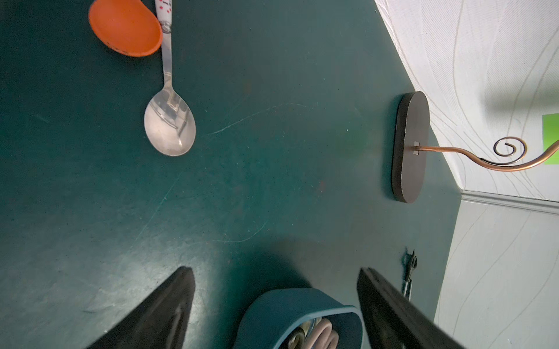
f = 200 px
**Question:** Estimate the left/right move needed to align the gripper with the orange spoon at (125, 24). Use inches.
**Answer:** Left by 4.1 inches

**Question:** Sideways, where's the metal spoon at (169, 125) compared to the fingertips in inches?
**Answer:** Left by 3.2 inches

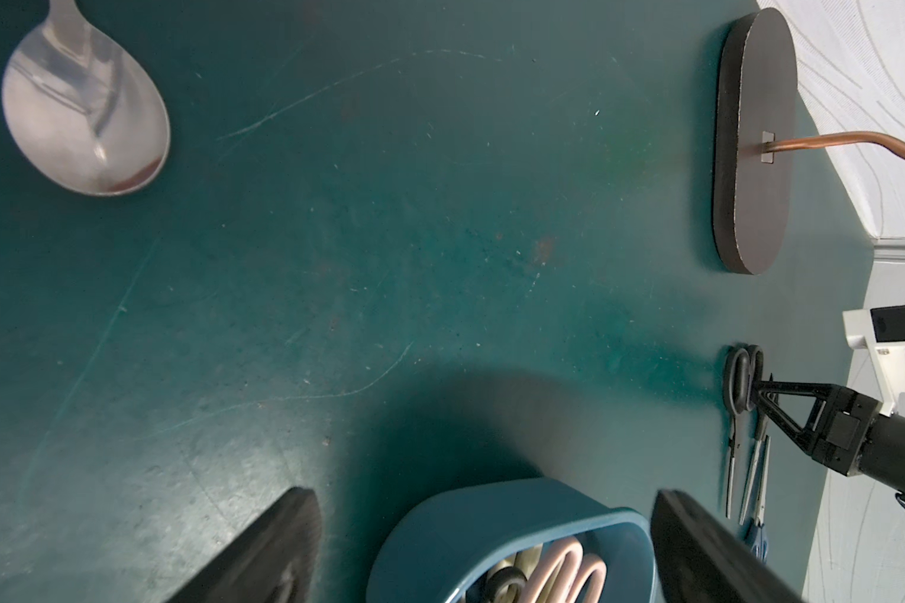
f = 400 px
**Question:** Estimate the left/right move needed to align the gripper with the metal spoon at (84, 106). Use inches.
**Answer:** Left by 4.4 inches

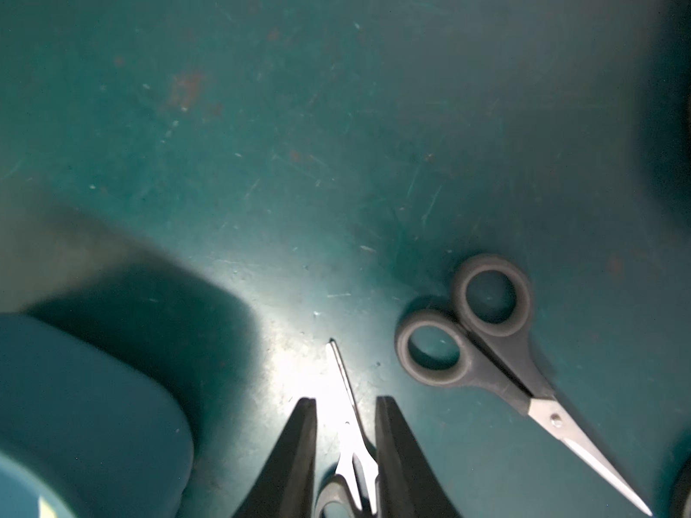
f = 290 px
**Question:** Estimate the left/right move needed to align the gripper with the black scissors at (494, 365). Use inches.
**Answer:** Right by 2.9 inches

